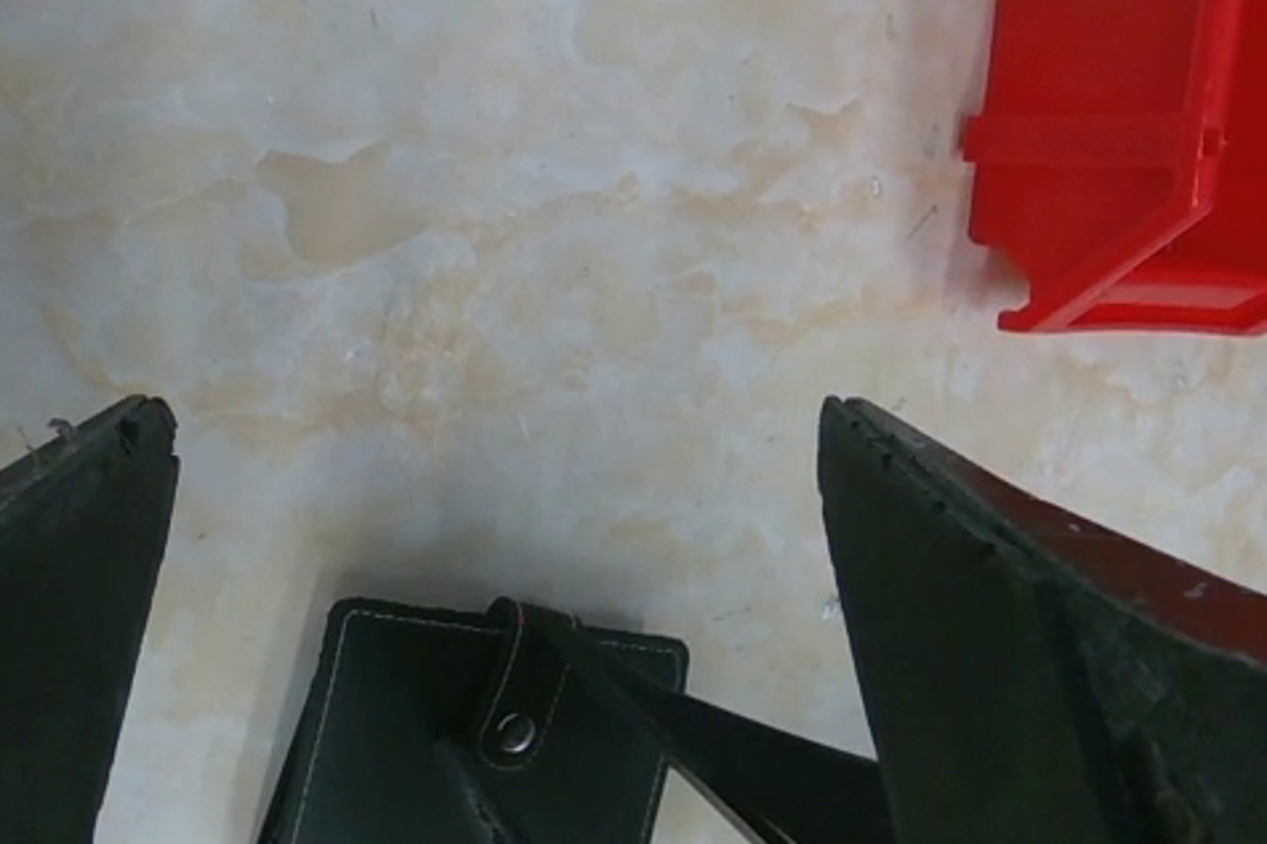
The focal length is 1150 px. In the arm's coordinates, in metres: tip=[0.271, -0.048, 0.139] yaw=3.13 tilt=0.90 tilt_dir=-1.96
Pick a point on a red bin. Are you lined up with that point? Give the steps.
Red bin: at (1207, 139)
Spot straight below the gripper: (258, 335)
Gap right in the picture ≈ 0.219 m
Gap up in the picture ≈ 0.047 m
Picture right, in the arm's axes = (cos(yaw), sin(yaw)) = (cos(3.13), sin(3.13)) = (-1.000, 0.012)
Picture up, in the arm's axes = (-sin(yaw), cos(yaw)) = (-0.012, -1.000)
Move = gap right × picture right + gap up × picture up = 0.219 × (-1.000, 0.012) + 0.047 × (-0.012, -1.000) = (-0.220, -0.044) m
Goal = tip + move = (0.271, -0.048) + (-0.220, -0.044) = (0.051, -0.092) m
Length of the move = √((-0.220)² + (-0.044)²) = 0.224 m
Lined up (within 0.02 m)? 0.224 ≥ 0.02, so no
